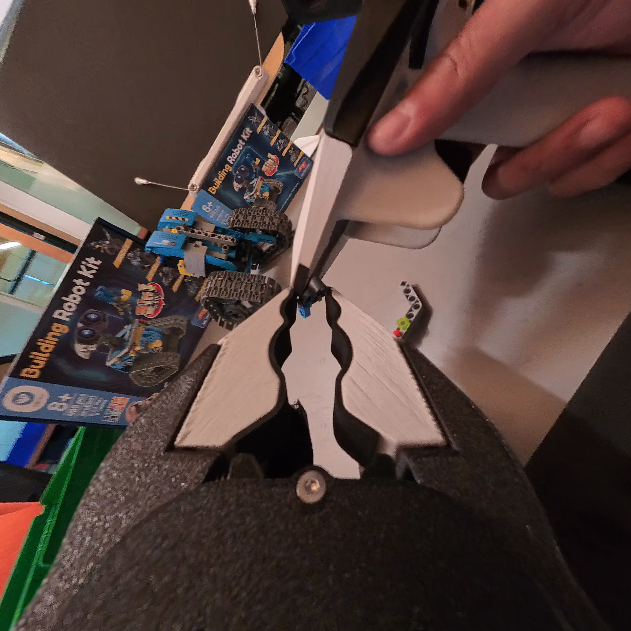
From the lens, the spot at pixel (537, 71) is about 9.3 cm away.
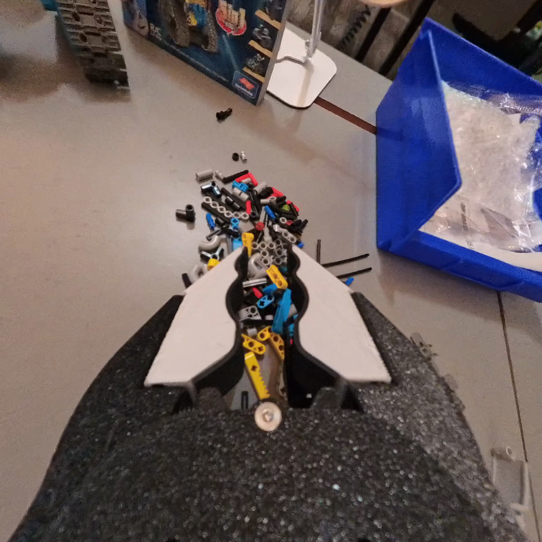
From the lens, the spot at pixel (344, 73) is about 38.1 cm away.
